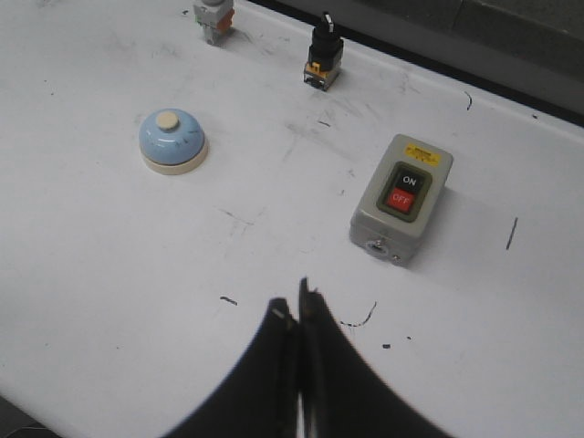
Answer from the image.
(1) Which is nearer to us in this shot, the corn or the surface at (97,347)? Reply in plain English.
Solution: I'd need a view that shows the corn, and this one doesn't.
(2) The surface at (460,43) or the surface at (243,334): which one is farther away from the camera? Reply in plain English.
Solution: The surface at (460,43) is deeper.
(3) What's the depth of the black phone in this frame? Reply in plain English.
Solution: I don't see the black phone anywhere in the frame.
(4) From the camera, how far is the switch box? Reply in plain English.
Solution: It's roughly 360 millimeters from the lens.
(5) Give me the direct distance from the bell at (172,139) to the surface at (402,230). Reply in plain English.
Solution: 216 millimeters
